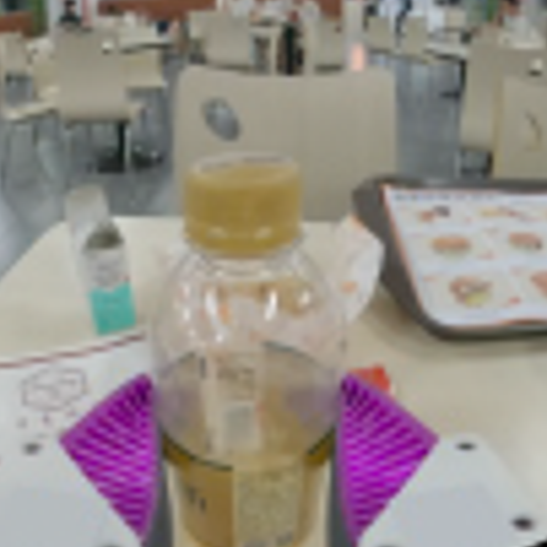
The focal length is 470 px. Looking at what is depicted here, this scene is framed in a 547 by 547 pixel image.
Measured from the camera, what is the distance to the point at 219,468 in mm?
108

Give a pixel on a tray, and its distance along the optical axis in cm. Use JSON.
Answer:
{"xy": [528, 262], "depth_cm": 41.0}

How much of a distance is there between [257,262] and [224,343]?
0.061ft

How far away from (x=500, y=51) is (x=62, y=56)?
1.916m

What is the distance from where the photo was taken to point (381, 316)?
0.369 meters

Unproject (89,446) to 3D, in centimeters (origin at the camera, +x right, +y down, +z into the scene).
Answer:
(-4.1, 4.1, 9.8)

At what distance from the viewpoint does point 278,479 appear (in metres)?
0.112

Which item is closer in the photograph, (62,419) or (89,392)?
(62,419)

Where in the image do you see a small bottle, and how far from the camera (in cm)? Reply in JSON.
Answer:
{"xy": [111, 278], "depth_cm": 32.3}

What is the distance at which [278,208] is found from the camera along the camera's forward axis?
0.317 ft

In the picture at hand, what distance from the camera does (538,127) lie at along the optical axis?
26.93 inches

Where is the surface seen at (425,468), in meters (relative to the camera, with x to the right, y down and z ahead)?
(0.032, 0.043, 0.092)

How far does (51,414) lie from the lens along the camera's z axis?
268mm

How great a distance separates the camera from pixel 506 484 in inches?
3.17

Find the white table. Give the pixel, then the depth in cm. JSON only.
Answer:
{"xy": [24, 322], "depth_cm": 34.4}

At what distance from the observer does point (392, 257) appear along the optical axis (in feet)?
1.389

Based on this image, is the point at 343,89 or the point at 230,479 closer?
the point at 230,479

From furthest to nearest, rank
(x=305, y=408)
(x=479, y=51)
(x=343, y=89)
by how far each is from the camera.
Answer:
(x=479, y=51), (x=343, y=89), (x=305, y=408)

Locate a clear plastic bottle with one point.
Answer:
(246, 349)

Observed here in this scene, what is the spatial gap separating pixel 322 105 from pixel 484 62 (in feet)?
3.796
